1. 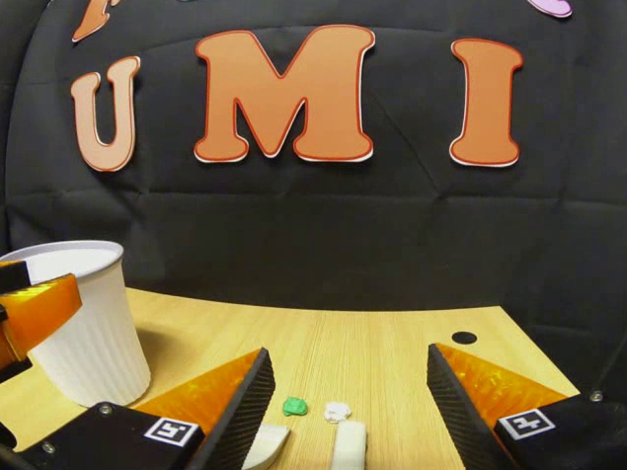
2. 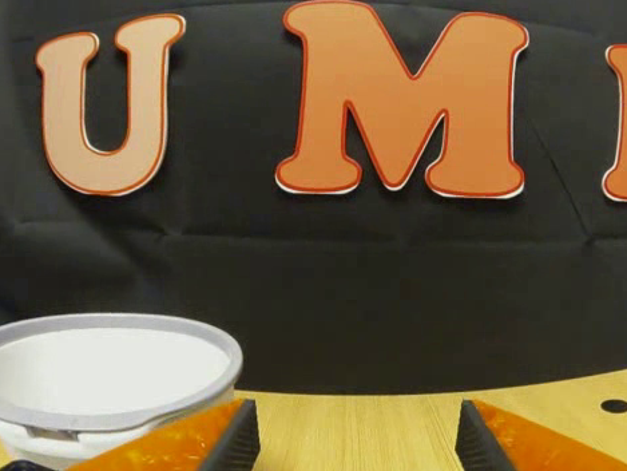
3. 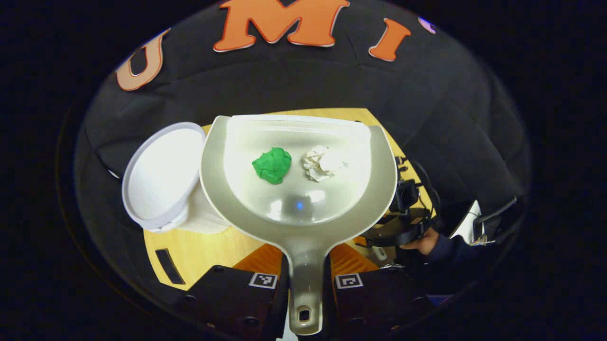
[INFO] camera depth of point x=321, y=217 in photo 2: 597 mm
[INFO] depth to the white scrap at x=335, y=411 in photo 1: 343 mm
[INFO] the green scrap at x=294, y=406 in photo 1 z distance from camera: 358 mm
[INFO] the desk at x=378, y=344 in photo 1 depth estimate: 516 mm
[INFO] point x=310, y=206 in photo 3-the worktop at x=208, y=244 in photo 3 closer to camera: point x=310, y=206 in photo 3
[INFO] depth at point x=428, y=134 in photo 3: 575 mm
